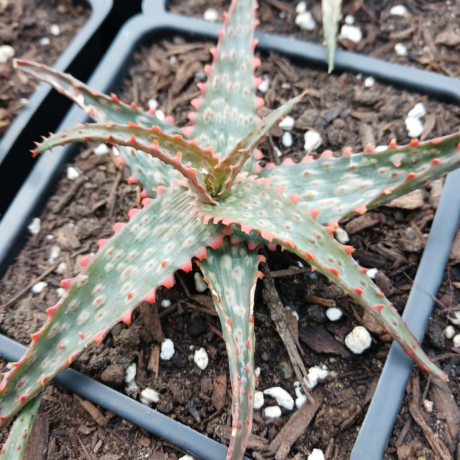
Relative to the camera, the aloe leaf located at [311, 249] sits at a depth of 14.1 centimetres.
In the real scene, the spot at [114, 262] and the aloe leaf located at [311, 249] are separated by 4.7 centimetres, point to point.
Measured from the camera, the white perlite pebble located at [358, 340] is 16.2 centimetres away.
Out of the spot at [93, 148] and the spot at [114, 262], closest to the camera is the spot at [114, 262].
